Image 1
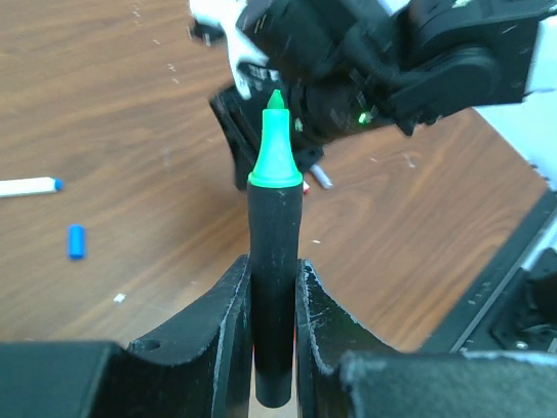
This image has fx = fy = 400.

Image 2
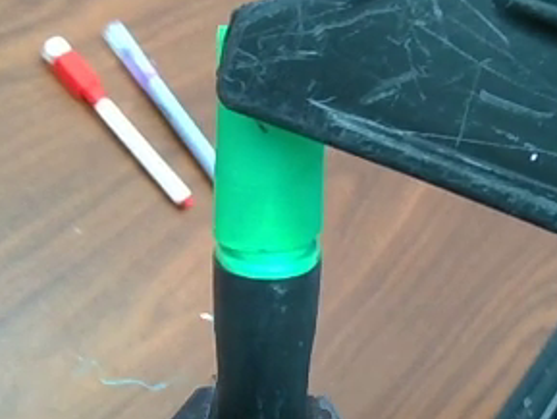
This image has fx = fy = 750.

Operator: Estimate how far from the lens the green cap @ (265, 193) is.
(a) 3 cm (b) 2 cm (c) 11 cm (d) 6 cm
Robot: (c) 11 cm
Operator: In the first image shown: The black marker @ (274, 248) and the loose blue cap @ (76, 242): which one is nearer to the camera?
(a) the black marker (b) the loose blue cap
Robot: (a) the black marker
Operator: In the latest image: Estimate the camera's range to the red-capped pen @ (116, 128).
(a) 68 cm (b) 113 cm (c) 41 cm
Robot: (c) 41 cm
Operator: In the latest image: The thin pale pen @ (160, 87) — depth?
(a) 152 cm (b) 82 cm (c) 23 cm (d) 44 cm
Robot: (d) 44 cm
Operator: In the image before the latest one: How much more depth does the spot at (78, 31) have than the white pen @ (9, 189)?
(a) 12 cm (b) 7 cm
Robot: (a) 12 cm
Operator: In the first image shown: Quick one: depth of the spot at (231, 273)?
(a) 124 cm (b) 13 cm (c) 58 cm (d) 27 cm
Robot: (b) 13 cm
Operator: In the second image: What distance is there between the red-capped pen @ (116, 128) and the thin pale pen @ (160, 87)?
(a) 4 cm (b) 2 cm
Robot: (a) 4 cm
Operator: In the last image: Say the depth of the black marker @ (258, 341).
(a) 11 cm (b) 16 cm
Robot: (a) 11 cm
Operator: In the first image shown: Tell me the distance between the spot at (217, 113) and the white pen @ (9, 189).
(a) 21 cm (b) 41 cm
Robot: (a) 21 cm
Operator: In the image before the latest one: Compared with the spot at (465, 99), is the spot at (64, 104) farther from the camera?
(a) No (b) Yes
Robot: (b) Yes
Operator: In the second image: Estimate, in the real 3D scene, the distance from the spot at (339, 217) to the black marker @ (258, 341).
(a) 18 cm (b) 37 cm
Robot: (b) 37 cm
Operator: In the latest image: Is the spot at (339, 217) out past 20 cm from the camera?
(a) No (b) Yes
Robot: (b) Yes
